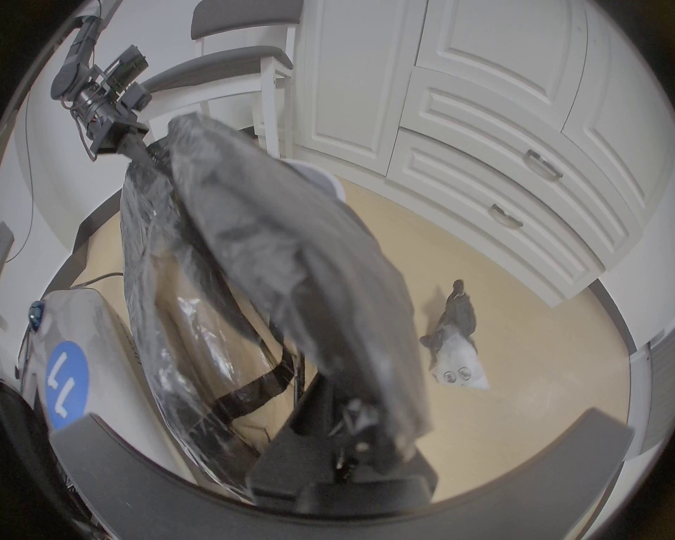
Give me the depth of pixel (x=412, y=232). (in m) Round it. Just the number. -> 0.55
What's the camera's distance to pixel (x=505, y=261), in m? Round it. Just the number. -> 0.48
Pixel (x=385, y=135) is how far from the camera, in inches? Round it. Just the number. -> 19
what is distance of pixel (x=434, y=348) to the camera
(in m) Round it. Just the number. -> 0.33
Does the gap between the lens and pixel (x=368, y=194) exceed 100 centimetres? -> nope
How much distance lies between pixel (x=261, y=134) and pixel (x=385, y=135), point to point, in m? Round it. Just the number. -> 0.70
